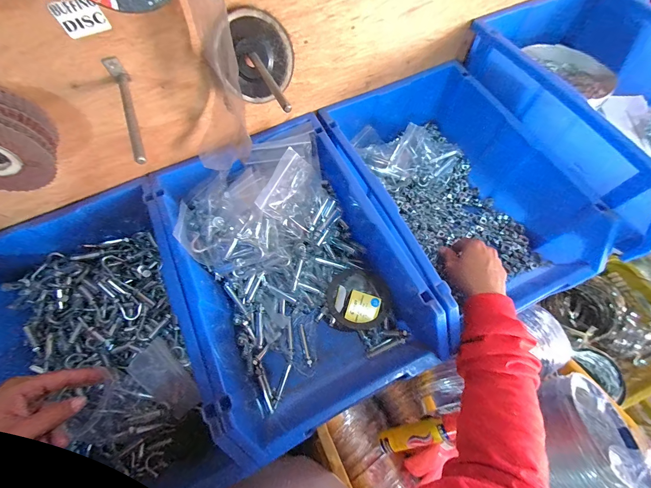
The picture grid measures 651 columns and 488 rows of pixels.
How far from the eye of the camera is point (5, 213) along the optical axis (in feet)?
1.325

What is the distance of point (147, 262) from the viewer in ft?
1.715

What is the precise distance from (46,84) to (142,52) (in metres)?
0.104

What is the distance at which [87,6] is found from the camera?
0.271 meters

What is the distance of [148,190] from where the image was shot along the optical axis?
0.444m

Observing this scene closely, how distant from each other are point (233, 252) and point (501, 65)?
1.791 ft

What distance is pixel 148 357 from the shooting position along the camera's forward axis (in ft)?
1.433

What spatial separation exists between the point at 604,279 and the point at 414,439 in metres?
0.937

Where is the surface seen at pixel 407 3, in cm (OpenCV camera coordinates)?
(11.8, -34.7, 40.8)

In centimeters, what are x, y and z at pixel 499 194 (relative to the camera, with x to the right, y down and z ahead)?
(35.1, -10.0, 57.0)

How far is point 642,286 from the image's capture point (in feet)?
2.949

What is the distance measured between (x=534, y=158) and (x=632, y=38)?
0.943ft

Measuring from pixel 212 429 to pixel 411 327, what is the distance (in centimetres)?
31.6

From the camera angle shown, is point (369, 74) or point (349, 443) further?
point (349, 443)

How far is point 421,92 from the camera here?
56.9 centimetres

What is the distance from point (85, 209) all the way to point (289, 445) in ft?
1.485

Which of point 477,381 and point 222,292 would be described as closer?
point 477,381

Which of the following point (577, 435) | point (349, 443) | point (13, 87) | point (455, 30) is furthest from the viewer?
point (349, 443)

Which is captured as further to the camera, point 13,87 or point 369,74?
point 369,74

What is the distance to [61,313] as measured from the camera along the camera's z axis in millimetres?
454

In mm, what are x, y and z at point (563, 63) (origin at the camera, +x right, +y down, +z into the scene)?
(431, -328, 513)

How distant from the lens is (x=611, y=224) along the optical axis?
0.404 metres

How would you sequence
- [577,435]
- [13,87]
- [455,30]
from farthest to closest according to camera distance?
[455,30] > [577,435] > [13,87]
